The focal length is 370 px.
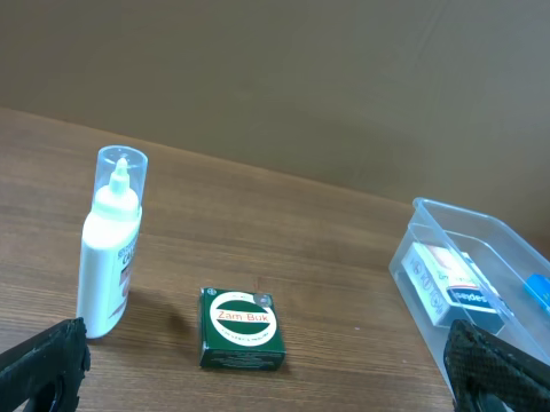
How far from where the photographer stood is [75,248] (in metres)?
0.344

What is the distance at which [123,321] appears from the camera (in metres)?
0.292

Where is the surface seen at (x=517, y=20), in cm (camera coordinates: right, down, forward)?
(35.6, -27.4, 54.6)

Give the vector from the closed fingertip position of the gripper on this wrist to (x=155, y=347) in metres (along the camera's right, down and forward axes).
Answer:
(-0.089, 0.074, 0.186)

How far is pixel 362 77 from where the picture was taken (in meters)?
0.573

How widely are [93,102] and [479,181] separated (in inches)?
26.55

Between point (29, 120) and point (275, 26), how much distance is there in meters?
0.382

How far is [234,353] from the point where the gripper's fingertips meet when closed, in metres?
0.198

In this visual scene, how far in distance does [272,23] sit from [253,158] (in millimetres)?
209

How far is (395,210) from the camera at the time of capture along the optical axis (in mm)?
654

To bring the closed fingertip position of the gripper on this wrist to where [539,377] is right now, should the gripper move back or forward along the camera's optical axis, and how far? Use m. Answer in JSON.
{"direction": "back", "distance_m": 0.030}

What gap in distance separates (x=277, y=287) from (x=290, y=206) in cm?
18.5

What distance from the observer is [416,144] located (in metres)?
0.638

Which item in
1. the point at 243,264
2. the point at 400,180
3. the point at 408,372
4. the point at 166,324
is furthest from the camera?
the point at 400,180

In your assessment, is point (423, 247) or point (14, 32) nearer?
point (423, 247)

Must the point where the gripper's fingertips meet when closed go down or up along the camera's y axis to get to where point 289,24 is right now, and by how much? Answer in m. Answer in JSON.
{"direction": "up", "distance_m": 0.291}

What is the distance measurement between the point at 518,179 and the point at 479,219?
0.298 meters

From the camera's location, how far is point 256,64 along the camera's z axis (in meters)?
0.552

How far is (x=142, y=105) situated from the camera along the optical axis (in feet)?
1.869

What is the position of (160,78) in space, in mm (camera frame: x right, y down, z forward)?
(-170, -190, 551)

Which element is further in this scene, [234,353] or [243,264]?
[243,264]

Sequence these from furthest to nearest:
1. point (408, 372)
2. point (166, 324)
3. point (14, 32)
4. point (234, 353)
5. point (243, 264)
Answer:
point (14, 32)
point (243, 264)
point (408, 372)
point (166, 324)
point (234, 353)

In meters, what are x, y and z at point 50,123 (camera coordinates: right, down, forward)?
(-0.334, -0.124, 0.546)

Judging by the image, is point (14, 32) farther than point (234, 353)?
Yes

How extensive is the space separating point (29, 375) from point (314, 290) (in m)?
0.345

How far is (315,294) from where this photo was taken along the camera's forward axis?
1.296 feet

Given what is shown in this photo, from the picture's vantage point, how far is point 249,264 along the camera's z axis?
1.323 ft
